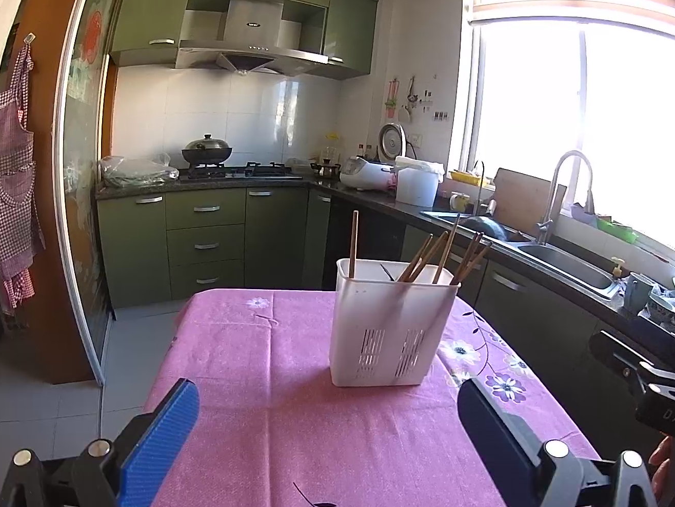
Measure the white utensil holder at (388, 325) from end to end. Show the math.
Real span ≈ 16.2 cm
Endpoints: (390, 384), (398, 262)
Span in pixels = √((398 − 390)² + (384 − 262)²) = 122 px
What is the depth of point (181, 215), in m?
1.584
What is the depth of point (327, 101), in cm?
220.8
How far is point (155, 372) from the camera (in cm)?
133.1
